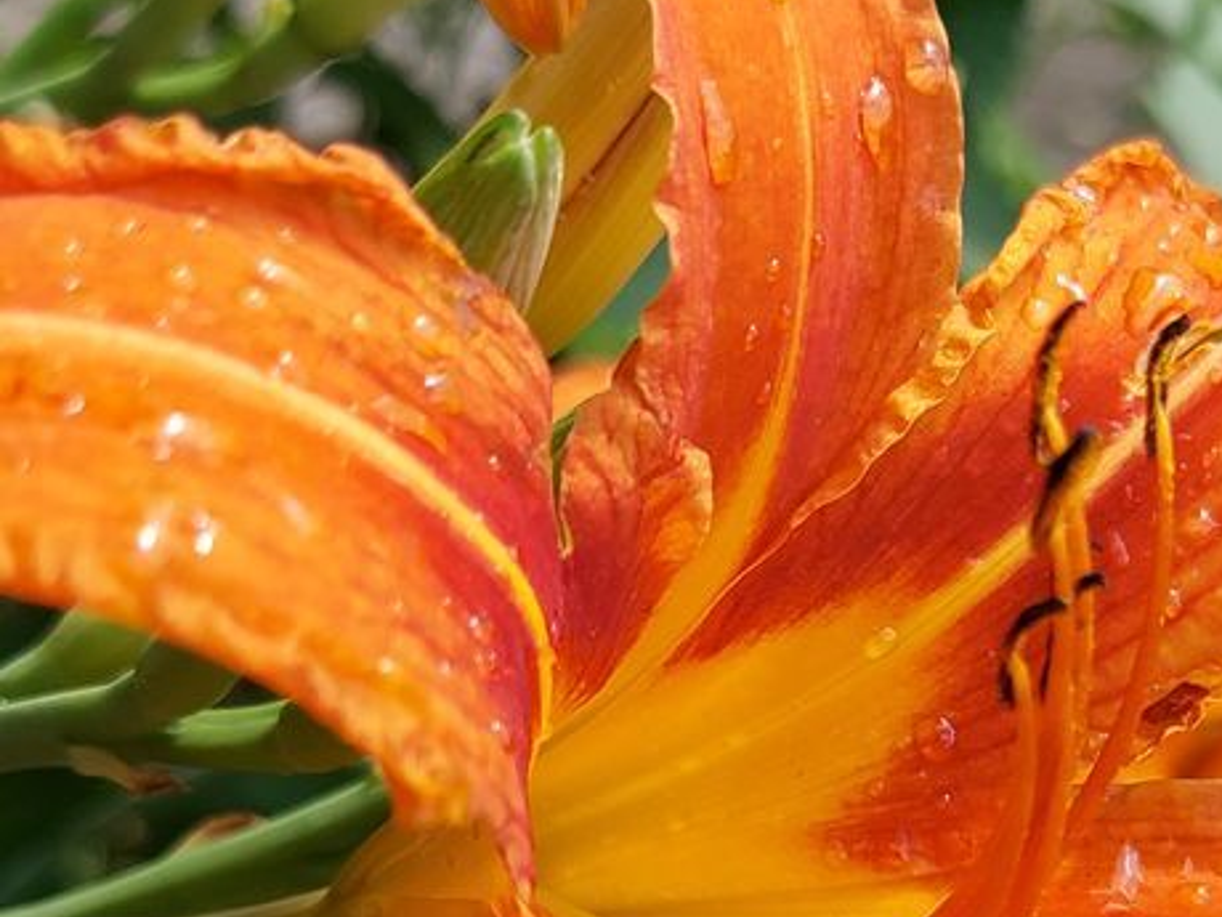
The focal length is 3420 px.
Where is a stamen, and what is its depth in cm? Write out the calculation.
Location: (1154, 570)
Edges: (1095, 812), (1180, 317)
Span in pixels = sqrt((1180 - 1095)^2 + (812 - 317)^2) = 502 px
Actual span ≈ 2.9 cm
Distance from the camera = focal length * actual span / span in pixels = 3420 * 2.9 / 502 = 19.8 cm
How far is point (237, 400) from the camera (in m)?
0.17
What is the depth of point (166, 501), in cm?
16.3
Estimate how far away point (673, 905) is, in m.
0.22
